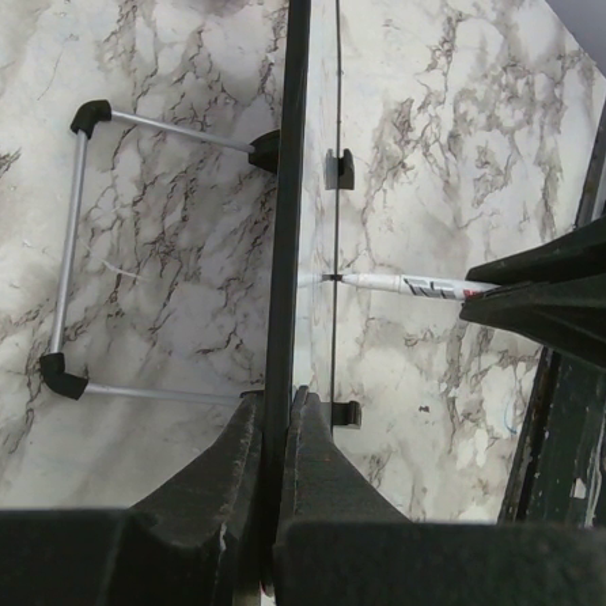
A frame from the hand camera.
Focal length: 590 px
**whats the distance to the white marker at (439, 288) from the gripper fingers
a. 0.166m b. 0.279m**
a. 0.166m

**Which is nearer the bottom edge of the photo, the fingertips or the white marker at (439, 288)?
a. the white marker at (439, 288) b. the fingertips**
b. the fingertips

